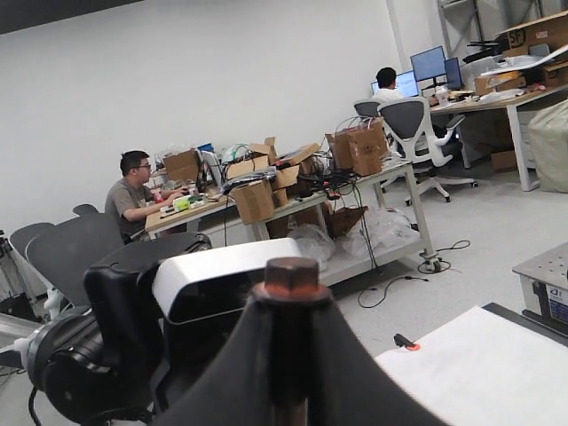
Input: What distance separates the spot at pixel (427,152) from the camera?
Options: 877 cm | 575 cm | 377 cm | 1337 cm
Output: 377 cm
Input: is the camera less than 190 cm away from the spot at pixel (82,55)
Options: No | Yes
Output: No
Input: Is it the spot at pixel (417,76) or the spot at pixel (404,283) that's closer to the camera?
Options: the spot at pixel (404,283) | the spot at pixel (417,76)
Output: the spot at pixel (404,283)
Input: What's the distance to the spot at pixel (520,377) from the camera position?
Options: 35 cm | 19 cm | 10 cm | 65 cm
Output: 65 cm
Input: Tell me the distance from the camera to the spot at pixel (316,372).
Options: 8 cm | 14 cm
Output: 8 cm
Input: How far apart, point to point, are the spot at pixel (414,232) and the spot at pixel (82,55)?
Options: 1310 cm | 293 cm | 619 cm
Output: 293 cm
